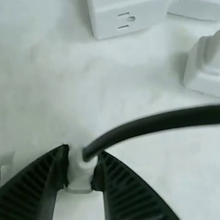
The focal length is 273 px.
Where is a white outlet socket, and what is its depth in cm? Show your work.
Pixel: (127, 5)
Edges: (88, 8), (168, 8)
Size in pixels = 168 − 88 = 80 px
True size ≈ 5.0 cm
Depth = focal length × true size ÷ size in pixels = 273 × 5.0 ÷ 80 = 17.1 cm
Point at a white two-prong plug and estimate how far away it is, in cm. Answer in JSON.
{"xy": [78, 173], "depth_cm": 12.4}
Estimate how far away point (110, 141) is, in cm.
9.8
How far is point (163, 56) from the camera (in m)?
0.187
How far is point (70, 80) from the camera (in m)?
0.180
